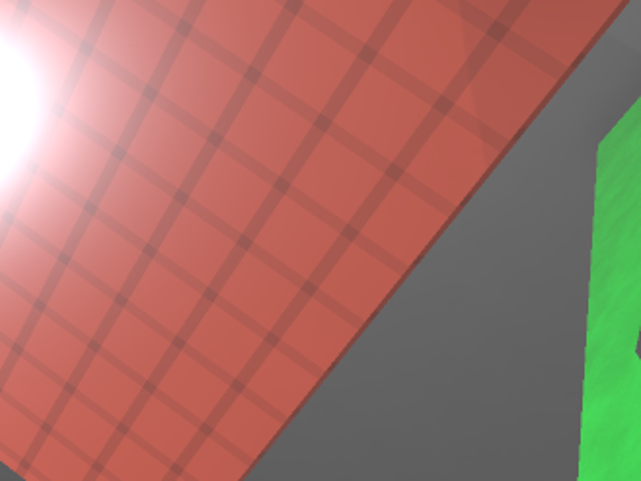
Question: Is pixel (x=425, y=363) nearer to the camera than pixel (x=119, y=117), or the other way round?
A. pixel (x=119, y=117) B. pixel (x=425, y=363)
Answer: A

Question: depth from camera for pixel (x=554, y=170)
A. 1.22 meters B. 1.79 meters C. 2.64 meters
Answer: A

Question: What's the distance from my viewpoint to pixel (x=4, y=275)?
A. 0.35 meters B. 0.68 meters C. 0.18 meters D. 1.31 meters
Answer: A

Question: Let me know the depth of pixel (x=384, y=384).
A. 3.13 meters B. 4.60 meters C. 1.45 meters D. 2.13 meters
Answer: C

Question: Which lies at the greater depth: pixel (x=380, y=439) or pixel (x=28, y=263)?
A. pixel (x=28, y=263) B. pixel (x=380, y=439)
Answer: B

